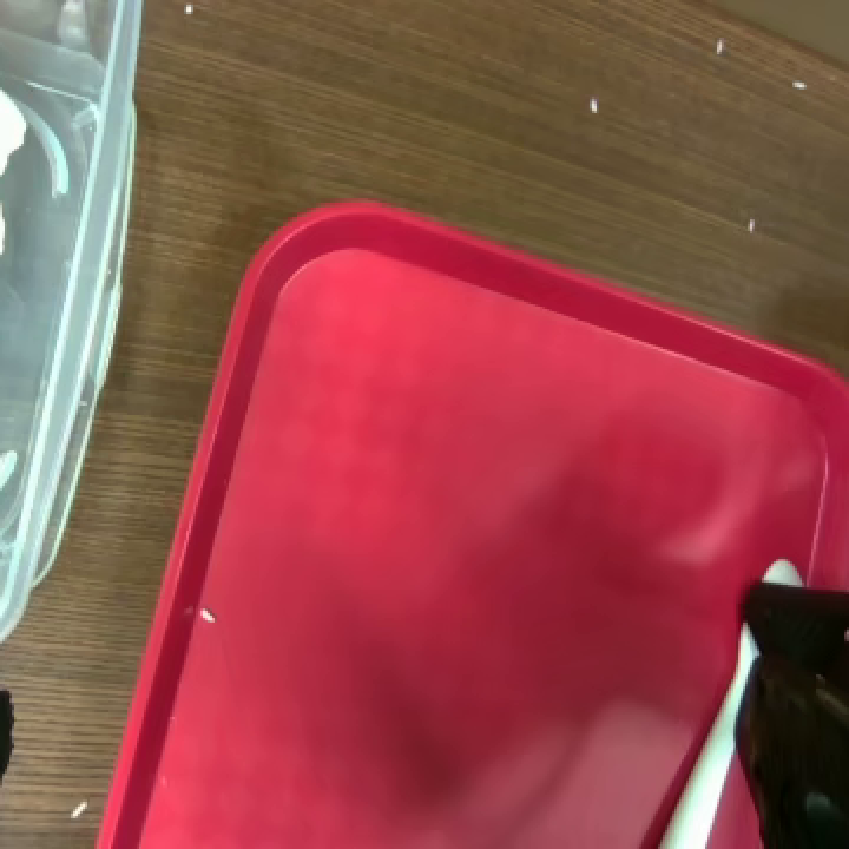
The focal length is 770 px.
Tell me how much farther the gripper must advance to line up with the textured red tray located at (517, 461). Answer in centimetres.
=> Roughly 20.4 centimetres ahead of the tips.
Right or left: which way to slide the gripper toward the textured red tray?
=> Right, no doubt.
